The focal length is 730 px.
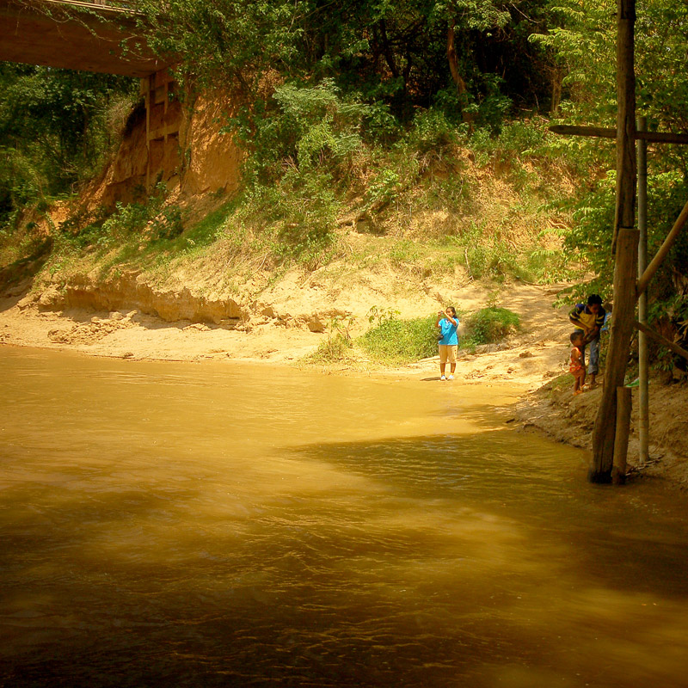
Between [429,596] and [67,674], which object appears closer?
[67,674]

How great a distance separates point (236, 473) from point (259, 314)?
12.1 metres

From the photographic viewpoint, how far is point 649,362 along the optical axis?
8391 mm

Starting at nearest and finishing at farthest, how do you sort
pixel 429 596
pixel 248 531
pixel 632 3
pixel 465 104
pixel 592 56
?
pixel 429 596, pixel 248 531, pixel 632 3, pixel 592 56, pixel 465 104

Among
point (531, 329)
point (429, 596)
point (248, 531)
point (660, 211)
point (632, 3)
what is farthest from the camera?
point (531, 329)

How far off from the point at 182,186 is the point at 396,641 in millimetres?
22509

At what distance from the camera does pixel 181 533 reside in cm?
496

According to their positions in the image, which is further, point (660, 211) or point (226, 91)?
point (226, 91)

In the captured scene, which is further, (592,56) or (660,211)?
(592,56)

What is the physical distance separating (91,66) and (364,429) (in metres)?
20.2

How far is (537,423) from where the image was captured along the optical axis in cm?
905

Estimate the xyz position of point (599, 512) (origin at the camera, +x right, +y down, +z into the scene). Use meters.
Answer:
(1.97, 1.30, 5.63)

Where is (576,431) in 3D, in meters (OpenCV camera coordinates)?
(2.64, 0.99, 8.28)

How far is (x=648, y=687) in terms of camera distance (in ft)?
9.93

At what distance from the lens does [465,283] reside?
701 inches

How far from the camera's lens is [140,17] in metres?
21.2

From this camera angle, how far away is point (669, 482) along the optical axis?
630 cm

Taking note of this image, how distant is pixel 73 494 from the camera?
19.2ft

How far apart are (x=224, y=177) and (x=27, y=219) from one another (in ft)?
39.1

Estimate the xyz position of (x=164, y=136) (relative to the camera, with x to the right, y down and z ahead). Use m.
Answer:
(-6.24, -7.23, 25.41)

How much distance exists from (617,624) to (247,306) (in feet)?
52.1

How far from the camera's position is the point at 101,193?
1109 inches

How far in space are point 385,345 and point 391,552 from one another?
11.5 m
